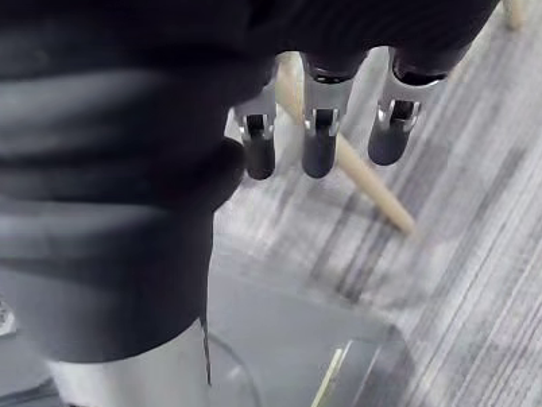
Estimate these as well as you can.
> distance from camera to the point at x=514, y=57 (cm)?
63.6
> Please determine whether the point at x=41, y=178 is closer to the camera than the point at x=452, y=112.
Yes.
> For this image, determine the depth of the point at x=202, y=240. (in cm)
6.3
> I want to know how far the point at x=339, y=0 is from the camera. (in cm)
7.1
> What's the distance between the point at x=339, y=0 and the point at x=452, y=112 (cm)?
66.4
